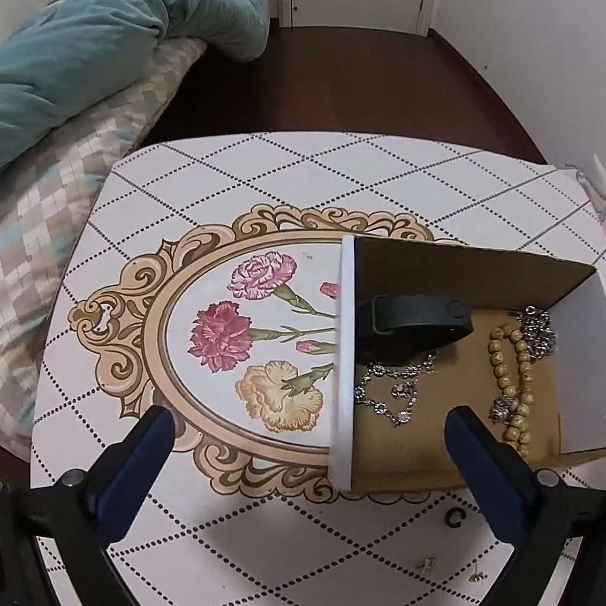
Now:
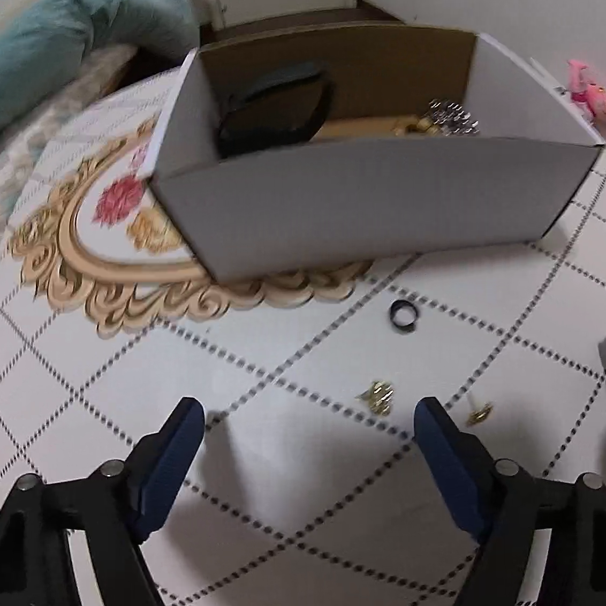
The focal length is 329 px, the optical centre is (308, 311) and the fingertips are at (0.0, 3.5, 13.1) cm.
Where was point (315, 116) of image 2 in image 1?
[443, 341]
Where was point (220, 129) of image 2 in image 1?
[363, 338]
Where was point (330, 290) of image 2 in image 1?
[414, 494]
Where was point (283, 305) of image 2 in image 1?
[380, 501]
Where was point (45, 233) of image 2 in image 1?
[124, 334]
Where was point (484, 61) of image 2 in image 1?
[583, 295]
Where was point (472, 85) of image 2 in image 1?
[563, 304]
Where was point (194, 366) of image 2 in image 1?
[307, 535]
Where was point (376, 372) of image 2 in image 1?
[428, 552]
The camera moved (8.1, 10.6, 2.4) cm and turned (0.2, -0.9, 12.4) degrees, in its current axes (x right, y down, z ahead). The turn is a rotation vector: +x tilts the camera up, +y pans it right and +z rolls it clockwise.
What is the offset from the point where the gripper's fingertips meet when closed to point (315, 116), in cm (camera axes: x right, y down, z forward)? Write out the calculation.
Match in image 1: (443, 341)
Lens distortion: too large to triangulate
Depth by eye ≈ 15.5 cm
Right of the camera ≈ 0.4 cm
Down from the camera ≈ -10.5 cm
From the fingertips = (right, down, depth) − fingertips = (0.4, -10.5, 15.5) − (0.0, 3.5, 13.1) = (0.4, -14.0, 2.4) cm
Between the fingers? no
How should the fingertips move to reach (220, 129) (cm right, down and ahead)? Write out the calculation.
Match in image 1: (363, 338)
Lens distortion: too large to triangulate
Depth by eye ≈ 15.5 cm
Right of the camera ≈ -4.8 cm
Down from the camera ≈ -10.0 cm
From the fingertips = (right, down, depth) − fingertips = (-4.8, -10.0, 15.5) − (0.0, 3.5, 13.1) = (-4.8, -13.5, 2.4) cm
Between the fingers? no
